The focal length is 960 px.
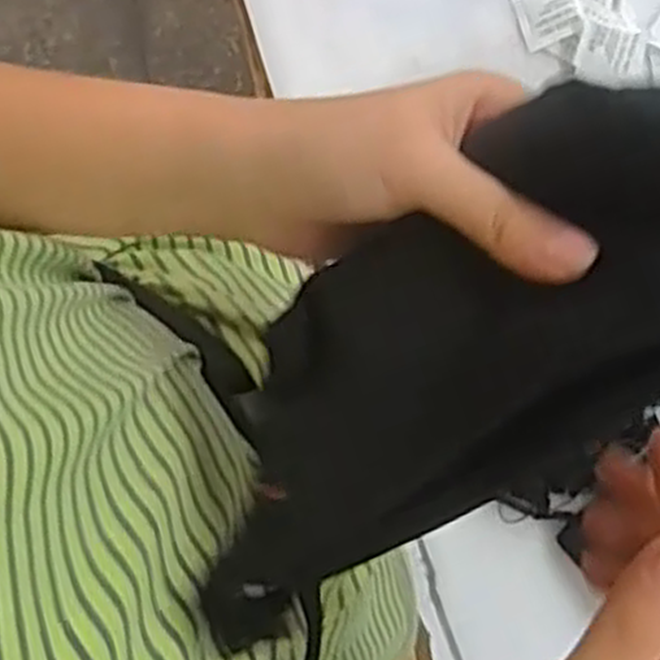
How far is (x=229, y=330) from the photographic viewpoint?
1.363 feet

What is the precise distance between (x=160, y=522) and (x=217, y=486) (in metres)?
0.037

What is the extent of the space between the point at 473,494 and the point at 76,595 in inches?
4.23

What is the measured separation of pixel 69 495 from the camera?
27.9 centimetres

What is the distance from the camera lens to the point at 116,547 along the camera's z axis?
0.956ft

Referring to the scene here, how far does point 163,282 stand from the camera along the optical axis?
0.418 metres

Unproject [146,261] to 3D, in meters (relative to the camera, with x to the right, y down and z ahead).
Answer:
(-0.081, -0.032, 0.433)

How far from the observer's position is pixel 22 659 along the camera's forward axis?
24.7 cm

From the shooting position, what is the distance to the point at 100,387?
1.003 feet

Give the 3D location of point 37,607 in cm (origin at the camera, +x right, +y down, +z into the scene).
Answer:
(-7.1, 6.6, 25.6)

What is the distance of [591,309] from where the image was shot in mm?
237

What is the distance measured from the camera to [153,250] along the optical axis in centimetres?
44.1

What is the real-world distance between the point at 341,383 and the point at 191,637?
8.6 cm

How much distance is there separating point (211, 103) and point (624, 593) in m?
0.186

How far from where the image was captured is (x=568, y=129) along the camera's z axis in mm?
255

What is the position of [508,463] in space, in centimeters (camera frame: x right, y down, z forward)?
(4.7, 3.3, 25.2)

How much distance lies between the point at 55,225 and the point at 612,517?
8.04 inches
